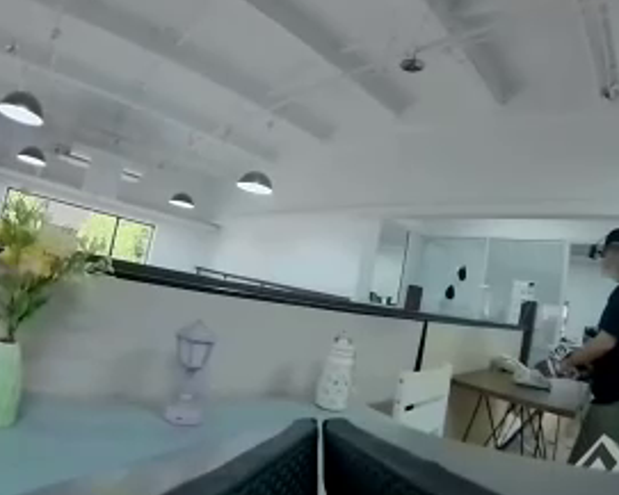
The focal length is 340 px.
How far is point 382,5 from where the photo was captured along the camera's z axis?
9.386 feet

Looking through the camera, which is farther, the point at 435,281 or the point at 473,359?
the point at 435,281

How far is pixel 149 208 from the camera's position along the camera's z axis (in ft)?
18.768

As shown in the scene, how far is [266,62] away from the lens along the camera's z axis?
13.397ft

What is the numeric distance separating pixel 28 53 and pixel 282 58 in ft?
11.328

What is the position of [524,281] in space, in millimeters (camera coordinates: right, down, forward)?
(3149, 502, 4571)

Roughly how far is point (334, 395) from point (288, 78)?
4467 millimetres

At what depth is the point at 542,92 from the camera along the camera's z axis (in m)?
3.332

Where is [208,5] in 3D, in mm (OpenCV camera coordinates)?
(-1065, -2565, 3146)

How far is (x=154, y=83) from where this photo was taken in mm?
4544

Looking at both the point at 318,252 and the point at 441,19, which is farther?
the point at 318,252

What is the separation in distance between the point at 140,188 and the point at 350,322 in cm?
571.9

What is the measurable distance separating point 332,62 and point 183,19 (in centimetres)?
178.2

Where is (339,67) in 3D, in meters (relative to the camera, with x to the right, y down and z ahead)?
(0.342, -2.105, 3.744)

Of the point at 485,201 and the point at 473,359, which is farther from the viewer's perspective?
the point at 485,201

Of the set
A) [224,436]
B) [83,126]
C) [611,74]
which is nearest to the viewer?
[224,436]

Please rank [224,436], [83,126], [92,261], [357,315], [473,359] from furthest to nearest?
[83,126] → [473,359] → [357,315] → [224,436] → [92,261]

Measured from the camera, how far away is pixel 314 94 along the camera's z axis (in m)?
4.635

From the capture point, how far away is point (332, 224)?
539.2 cm

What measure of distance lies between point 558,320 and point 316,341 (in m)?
4.772

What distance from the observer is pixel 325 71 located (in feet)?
13.404

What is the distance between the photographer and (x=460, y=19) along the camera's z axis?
106.52 inches

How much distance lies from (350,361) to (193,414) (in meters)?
0.401
